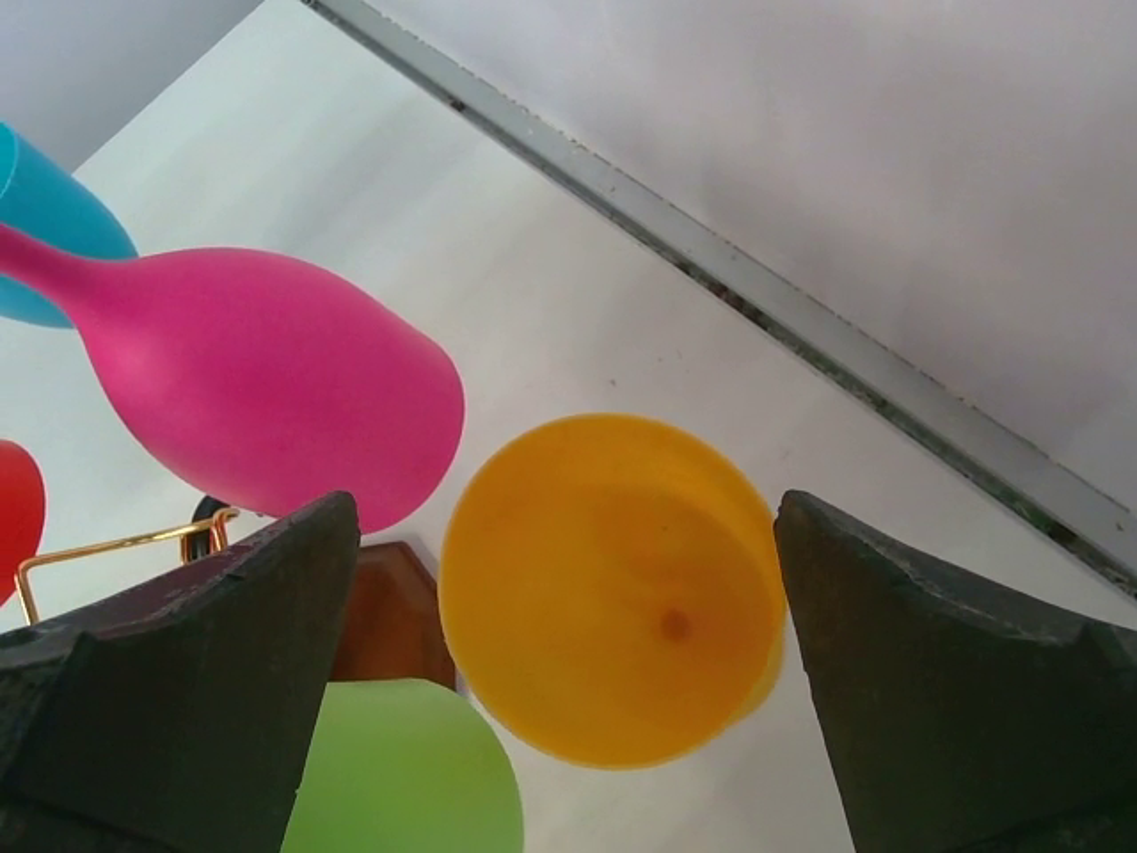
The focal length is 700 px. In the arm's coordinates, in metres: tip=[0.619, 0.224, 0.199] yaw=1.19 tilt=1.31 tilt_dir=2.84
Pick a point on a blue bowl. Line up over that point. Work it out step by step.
Blue bowl: pixel (45, 203)
Spot straight below the gripper: (688, 619)
Offset right in the picture ≈ -0.269 m
Offset up in the picture ≈ 0.181 m
Picture right, in the arm's axes = (cos(yaw), sin(yaw)) = (cos(1.19), sin(1.19)) = (0.372, 0.928)
Picture up, in the arm's axes = (-sin(yaw), cos(yaw)) = (-0.928, 0.372)
Move = offset right × picture right + offset up × picture up = -0.269 × (0.372, 0.928) + 0.181 × (-0.928, 0.372) = (-0.268, -0.182) m
Goal = tip + move = (0.619, 0.224) + (-0.268, -0.182) = (0.351, 0.042) m
Distance to move = √((-0.268)² + (-0.182)²) = 0.324 m
Lined up already (within 0.02 m)? 0.324 ≥ 0.02, so no
